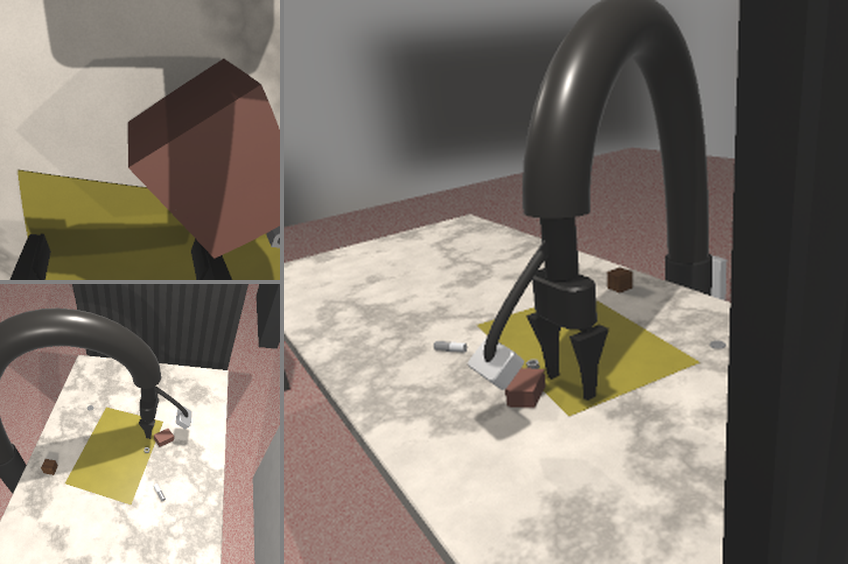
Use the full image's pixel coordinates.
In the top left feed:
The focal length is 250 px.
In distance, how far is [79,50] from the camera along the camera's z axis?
0.070 m

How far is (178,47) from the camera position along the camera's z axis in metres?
0.071

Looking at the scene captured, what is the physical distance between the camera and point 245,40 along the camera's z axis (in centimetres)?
7.0

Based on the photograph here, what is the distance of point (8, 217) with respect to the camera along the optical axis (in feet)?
0.342

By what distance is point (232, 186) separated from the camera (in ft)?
0.215

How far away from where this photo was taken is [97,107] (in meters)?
0.080

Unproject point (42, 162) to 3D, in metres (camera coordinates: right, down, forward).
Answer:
(-0.036, 0.008, 0.089)

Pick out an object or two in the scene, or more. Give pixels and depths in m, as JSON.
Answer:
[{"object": "block", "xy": [216, 158], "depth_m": 0.061}]

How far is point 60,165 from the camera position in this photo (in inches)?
3.55

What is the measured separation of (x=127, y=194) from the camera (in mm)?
98
